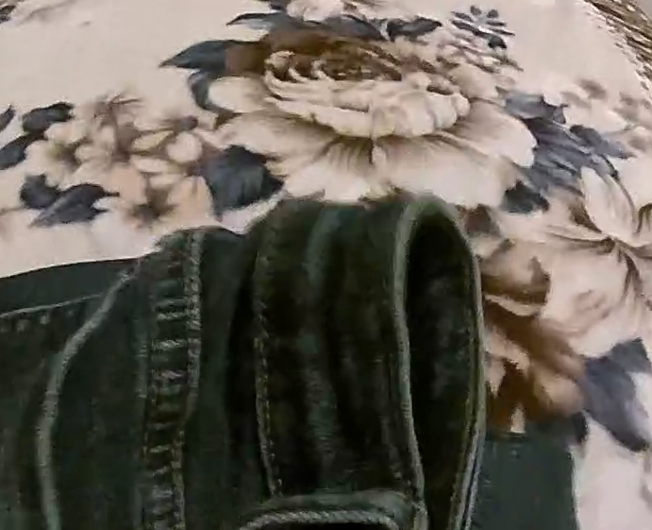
(1) Point to a cream blanket, then give the depth in cm.
Solution: (384, 96), 33.9 centimetres
(2) Relative to the camera, is pixel (533, 295) farther off than pixel (297, 140)?
Solution: no
(3) Q: distance between pixel (555, 253) and pixel (569, 51)? Use cm.
Solution: approx. 27.0 centimetres
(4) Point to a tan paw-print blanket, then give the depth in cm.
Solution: not visible
